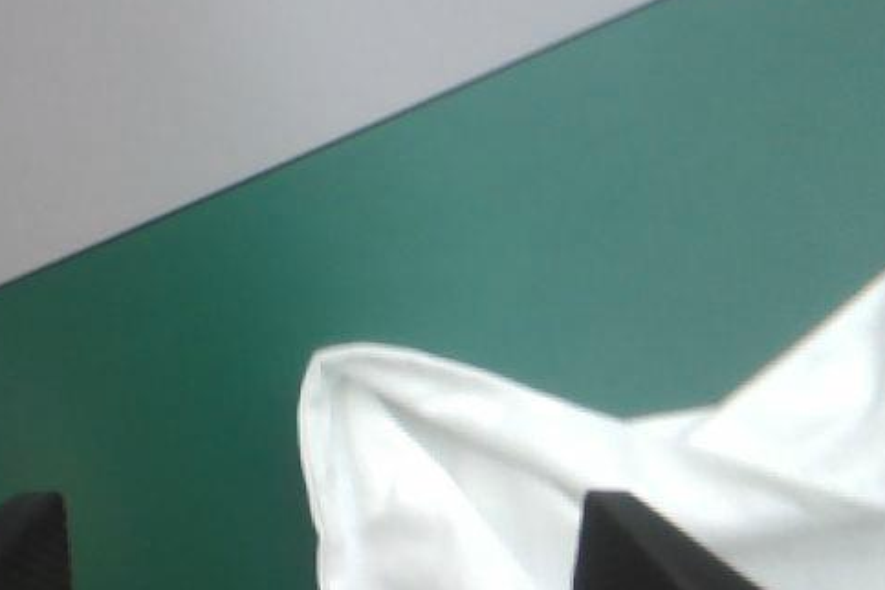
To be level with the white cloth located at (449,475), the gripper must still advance 180mm.
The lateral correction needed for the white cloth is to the right.
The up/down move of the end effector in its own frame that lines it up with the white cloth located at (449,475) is 95mm down.
